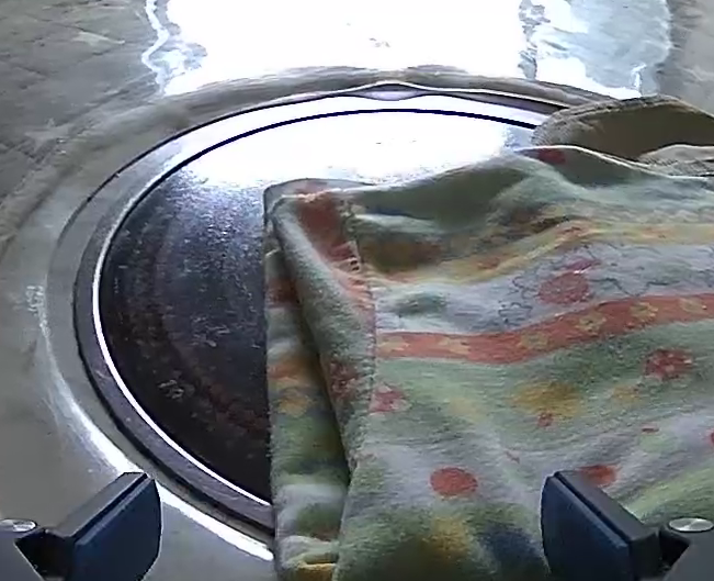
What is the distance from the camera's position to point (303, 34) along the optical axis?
1.380ft

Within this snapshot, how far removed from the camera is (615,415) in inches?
7.20

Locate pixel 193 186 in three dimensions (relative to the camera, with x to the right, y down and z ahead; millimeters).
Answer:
(-60, -38, 292)

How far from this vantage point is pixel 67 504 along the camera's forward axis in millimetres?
175

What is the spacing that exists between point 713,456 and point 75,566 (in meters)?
0.137

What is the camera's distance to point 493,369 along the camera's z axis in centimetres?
20.0

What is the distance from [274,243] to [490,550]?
0.441 feet

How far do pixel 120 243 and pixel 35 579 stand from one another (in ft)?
0.615

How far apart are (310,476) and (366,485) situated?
0.022 meters

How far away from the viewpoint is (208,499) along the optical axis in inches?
7.11

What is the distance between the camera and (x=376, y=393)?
18.5 cm

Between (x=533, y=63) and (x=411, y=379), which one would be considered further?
(x=533, y=63)

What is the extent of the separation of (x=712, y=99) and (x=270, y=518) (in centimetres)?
32.3

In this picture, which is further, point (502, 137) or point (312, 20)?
point (312, 20)

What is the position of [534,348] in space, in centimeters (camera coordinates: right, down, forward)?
(4.6, 1.5, 20.6)

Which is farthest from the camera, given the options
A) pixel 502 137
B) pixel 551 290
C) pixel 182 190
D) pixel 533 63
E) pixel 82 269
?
pixel 533 63

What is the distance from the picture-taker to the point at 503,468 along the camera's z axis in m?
0.167

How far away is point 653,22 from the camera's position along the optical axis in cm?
48.4

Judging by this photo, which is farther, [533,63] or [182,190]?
[533,63]

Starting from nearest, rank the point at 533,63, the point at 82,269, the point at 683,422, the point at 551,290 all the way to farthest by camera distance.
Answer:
the point at 683,422 < the point at 551,290 < the point at 82,269 < the point at 533,63

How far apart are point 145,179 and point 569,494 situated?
0.710ft

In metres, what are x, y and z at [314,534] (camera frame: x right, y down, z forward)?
(-0.009, 0.052, 0.168)

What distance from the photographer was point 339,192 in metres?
0.251
